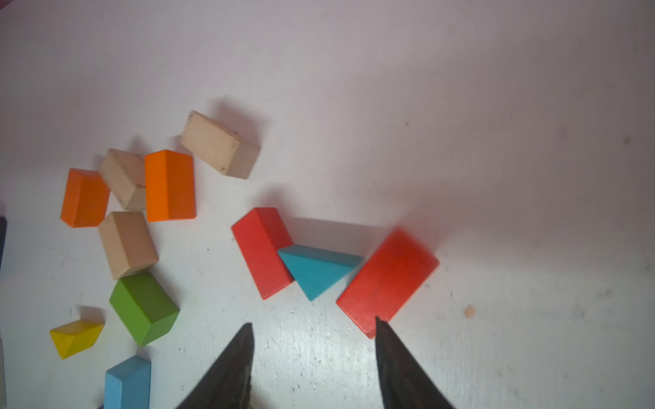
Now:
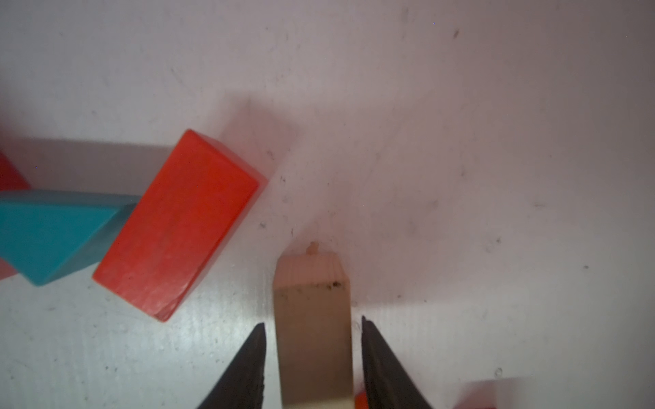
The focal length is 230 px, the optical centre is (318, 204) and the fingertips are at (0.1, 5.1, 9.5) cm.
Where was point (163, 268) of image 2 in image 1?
[375, 306]
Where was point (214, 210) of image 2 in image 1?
[408, 277]
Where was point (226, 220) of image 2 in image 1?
[415, 284]
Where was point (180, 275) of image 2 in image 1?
[385, 312]
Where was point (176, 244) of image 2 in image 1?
[384, 293]
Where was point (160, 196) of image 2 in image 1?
[376, 264]
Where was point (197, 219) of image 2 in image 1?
[397, 280]
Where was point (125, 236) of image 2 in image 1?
[356, 283]
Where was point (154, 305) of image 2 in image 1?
[367, 327]
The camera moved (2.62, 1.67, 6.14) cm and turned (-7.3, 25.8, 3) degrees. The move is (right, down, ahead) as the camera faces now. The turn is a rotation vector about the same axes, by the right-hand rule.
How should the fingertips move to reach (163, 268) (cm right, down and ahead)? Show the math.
Same point in image 1: (375, 306)
Lens distortion: small
Corrected for the turn = (375, 306) rotated by (7.3, -25.8, -3) degrees = (274, 271)
Parallax in x = 274 - 163 = 111 px
Pixels from centre = 274 - 318 = -44 px
Depth = (focal length * move right - pixels from centre * move ahead) / parallax = (230 * 2.62 - (-44) * 6.14) / 111 = (602.6 - (-270.16)) / 111 = 872.76 / 111 = 7.9 cm
Right of the camera = (x - centre x) * depth / focal length = (163 - 318) * 7.9 / 230 = -5.3 cm
Down from the camera = (y - centre y) * depth / focal length = (268 - 204) * 7.9 / 230 = 2.2 cm
From the fingertips = (right, down, depth) - fingertips = (-5.3, 2.2, 7.9) - (0.1, 5.1, 9.5) = (-5.4, -2.9, -1.6) cm
Between the fingers? no
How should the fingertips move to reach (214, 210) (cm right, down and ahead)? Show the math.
Same point in image 1: (408, 277)
Lens distortion: small
Corrected for the turn = (408, 277) rotated by (7.3, -25.8, -3) degrees = (302, 240)
Parallax in x = 302 - 214 = 88 px
Pixels from centre = 302 - 318 = -16 px
Depth = (focal length * move right - pixels from centre * move ahead) / parallax = (230 * 2.62 - (-16) * 6.14) / 88 = (602.6 - (-98.24)) / 88 = 700.84 / 88 = 8.0 cm
Right of the camera = (x - centre x) * depth / focal length = (214 - 318) * 8.0 / 230 = -3.6 cm
Down from the camera = (y - centre y) * depth / focal length = (210 - 204) * 8.0 / 230 = 0.2 cm
From the fingertips = (right, down, depth) - fingertips = (-3.6, 0.2, 8.0) - (0.1, 5.1, 9.5) = (-3.7, -4.9, -1.5) cm
Between the fingers? no
